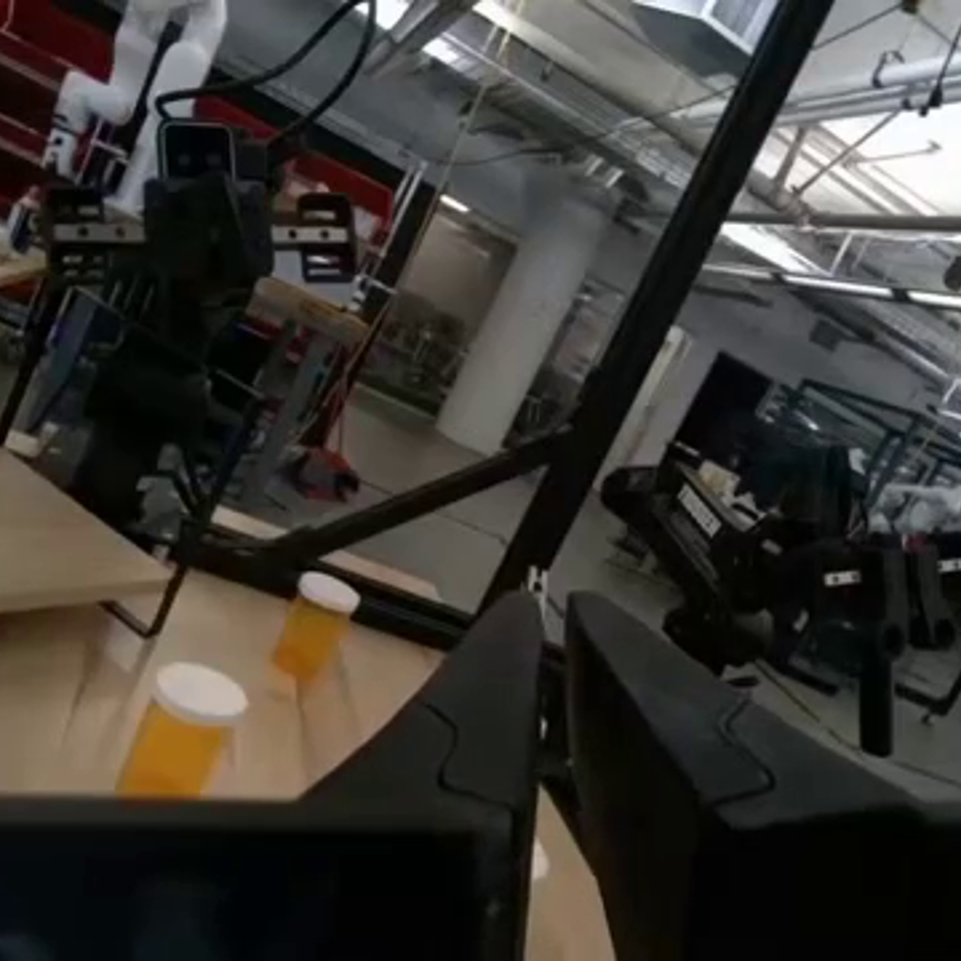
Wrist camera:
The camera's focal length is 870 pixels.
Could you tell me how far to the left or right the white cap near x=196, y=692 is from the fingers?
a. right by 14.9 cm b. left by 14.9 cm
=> b
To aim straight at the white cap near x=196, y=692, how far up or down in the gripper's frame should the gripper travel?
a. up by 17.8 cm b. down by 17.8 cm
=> b
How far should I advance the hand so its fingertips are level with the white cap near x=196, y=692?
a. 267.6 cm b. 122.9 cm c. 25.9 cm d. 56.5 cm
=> c
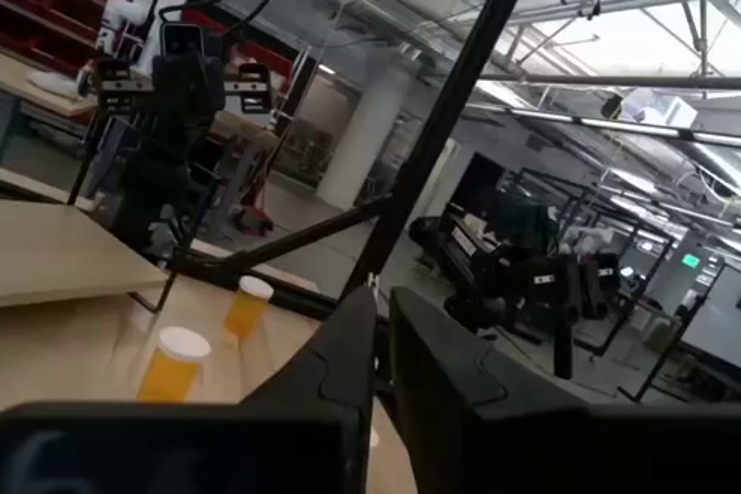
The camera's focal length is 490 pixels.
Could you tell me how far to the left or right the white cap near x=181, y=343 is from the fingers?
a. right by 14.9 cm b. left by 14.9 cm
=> b
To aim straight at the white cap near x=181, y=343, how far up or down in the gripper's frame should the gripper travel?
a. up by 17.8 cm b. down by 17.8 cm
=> b
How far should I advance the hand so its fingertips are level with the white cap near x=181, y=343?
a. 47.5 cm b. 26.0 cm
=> b
